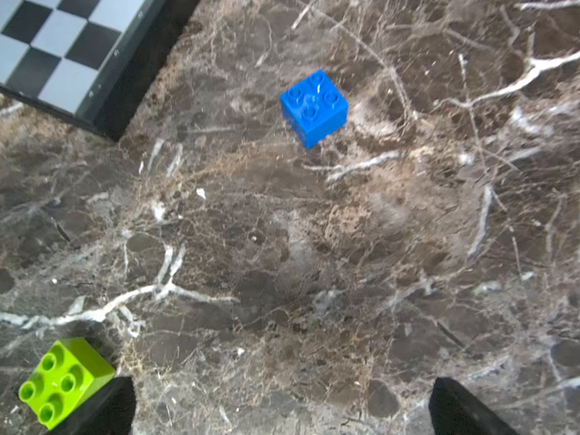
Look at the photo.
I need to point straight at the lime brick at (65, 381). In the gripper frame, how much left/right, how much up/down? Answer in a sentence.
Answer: Shift 11.6 centimetres left and 5.5 centimetres down.
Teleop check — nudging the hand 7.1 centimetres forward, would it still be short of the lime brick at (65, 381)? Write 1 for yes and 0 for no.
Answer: 0
